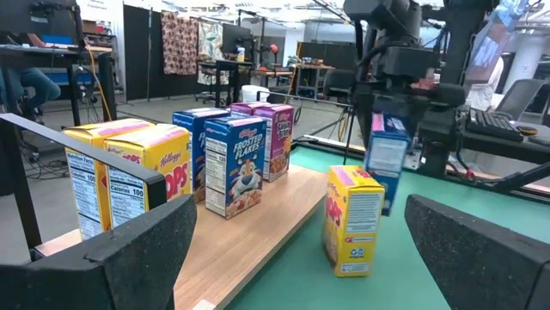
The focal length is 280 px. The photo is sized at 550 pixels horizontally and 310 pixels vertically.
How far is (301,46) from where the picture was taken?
4295 mm

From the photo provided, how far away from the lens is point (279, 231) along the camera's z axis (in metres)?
0.344

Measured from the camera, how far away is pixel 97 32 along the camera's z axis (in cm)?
374.6

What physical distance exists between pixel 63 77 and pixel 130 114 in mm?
807

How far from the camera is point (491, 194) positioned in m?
0.622

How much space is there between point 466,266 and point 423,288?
306mm

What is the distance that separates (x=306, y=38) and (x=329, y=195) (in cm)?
437.7

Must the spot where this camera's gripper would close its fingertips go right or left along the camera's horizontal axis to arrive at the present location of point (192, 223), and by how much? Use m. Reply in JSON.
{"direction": "left", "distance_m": 0.042}

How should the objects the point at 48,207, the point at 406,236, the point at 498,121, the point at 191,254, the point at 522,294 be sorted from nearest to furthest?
the point at 522,294
the point at 191,254
the point at 406,236
the point at 498,121
the point at 48,207

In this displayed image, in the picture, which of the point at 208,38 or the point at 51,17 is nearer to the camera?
the point at 51,17

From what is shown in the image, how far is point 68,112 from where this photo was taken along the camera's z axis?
3548 mm

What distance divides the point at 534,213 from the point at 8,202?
8.165 feet

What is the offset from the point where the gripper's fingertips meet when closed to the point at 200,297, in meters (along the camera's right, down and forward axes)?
(-0.076, 0.101, 0.129)

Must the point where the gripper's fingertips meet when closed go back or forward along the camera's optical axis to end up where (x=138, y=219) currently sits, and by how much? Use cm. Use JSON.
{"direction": "back", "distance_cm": 2.8}

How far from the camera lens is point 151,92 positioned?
448.7cm

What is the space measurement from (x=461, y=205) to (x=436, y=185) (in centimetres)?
9.1

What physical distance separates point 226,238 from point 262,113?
0.202m

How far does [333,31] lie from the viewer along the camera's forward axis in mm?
4178

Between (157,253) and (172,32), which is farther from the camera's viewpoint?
(172,32)

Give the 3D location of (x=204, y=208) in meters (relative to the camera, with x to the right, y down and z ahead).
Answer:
(-0.097, 0.068, 0.373)

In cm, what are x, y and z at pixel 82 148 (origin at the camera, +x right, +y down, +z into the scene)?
(-10.7, -0.5, 15.2)

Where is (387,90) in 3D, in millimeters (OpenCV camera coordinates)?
(150, -91, 380)

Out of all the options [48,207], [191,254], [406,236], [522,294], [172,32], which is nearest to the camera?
[522,294]

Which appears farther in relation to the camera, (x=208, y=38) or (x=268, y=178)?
(x=208, y=38)

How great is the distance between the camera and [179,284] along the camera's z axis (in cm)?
24.9

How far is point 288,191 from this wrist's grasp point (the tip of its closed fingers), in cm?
34.6

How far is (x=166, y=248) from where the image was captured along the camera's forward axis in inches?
3.29
